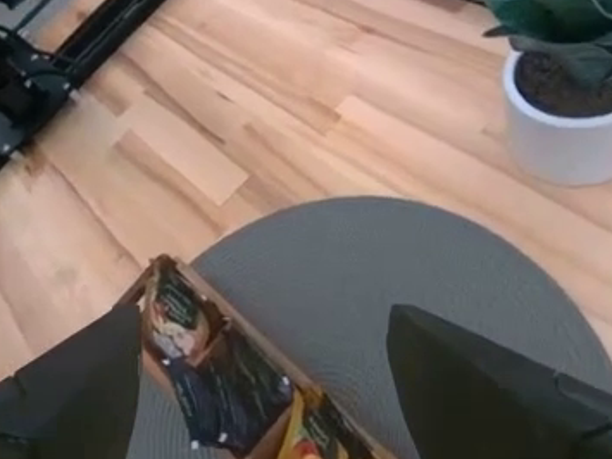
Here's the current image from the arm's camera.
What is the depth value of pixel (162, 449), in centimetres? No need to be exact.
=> 43 centimetres
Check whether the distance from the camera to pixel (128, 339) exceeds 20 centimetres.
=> No
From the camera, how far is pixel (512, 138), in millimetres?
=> 433 millimetres
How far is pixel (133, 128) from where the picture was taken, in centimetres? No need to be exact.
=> 61 centimetres
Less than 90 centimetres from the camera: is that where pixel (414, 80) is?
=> Yes
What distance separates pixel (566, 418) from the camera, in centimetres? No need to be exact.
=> 7 centimetres
